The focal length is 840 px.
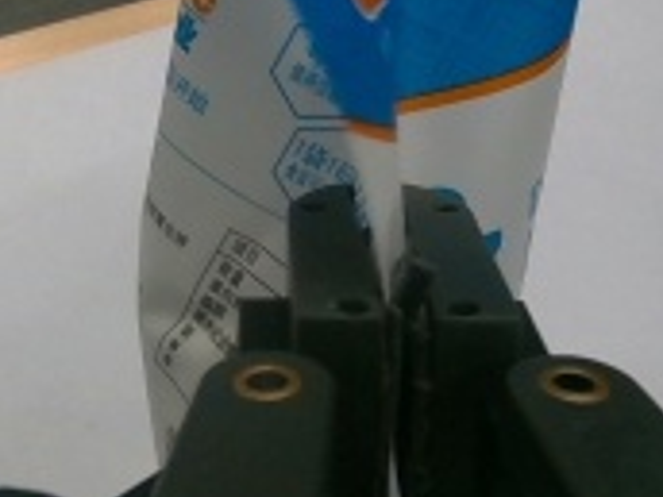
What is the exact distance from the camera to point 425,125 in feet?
0.40

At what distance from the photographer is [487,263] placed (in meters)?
0.10

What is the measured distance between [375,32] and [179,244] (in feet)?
0.21

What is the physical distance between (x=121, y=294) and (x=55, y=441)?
0.05 meters

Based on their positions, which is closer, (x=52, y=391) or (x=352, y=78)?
(x=352, y=78)

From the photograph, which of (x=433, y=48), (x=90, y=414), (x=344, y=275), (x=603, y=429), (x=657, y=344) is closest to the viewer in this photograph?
(x=603, y=429)

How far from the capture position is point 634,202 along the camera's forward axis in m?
0.32

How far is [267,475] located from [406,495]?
3.1 cm

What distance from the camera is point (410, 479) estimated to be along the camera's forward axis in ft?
0.29

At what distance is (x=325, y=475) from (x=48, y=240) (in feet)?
0.71

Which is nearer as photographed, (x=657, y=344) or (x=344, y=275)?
(x=344, y=275)

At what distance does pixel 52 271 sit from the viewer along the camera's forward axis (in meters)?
0.25

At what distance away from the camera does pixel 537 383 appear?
0.07m

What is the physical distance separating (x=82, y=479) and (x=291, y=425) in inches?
6.04

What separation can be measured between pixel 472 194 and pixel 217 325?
51 millimetres

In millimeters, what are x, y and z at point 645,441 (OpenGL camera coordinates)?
(25, -16, -67)

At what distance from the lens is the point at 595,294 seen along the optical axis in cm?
28.1

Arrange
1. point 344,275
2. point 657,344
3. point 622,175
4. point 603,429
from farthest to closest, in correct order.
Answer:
point 622,175 > point 657,344 > point 344,275 > point 603,429

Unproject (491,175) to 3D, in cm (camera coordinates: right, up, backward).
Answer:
(2.4, 1.1, -12.7)

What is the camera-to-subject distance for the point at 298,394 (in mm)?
74

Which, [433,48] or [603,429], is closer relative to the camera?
[603,429]

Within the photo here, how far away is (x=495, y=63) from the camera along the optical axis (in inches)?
4.62

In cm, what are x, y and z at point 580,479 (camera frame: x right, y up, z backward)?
(1.9, -1.7, -6.2)
